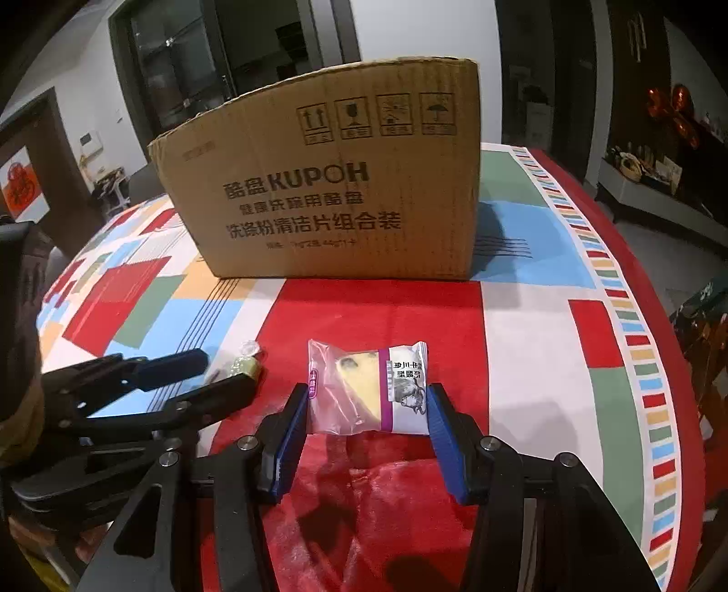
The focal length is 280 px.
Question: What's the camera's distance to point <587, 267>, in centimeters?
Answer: Looks like 19.1 cm.

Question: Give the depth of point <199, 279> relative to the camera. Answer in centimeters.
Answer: The camera is 26.0 cm from point <199, 279>.

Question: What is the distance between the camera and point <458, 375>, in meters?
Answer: Depth: 0.154 m.

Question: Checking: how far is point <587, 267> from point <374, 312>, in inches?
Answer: roughly 7.7 in

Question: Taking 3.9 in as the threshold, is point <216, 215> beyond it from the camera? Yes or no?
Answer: Yes

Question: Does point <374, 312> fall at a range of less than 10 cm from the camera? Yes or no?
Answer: No

